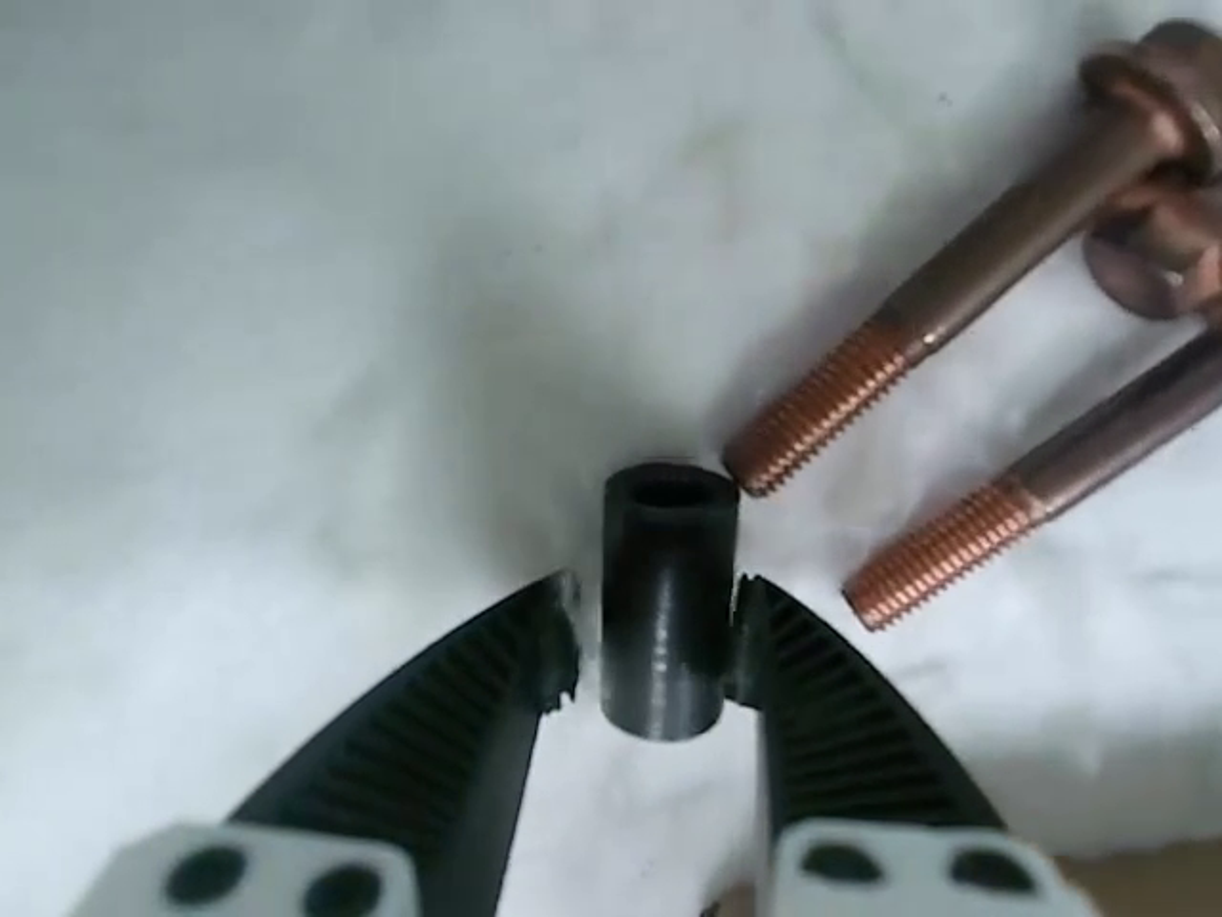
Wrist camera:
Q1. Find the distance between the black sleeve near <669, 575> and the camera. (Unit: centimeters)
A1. 10.9 centimeters

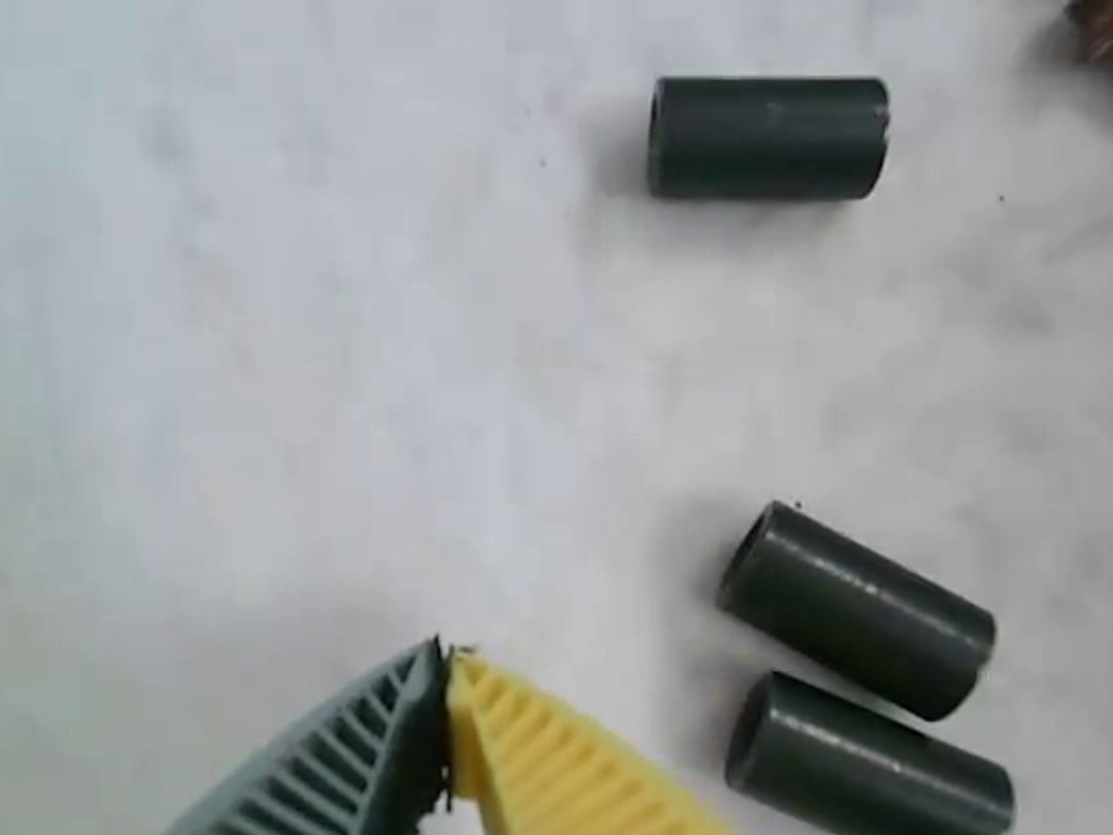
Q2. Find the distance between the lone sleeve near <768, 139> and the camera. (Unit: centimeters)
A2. 14.6 centimeters

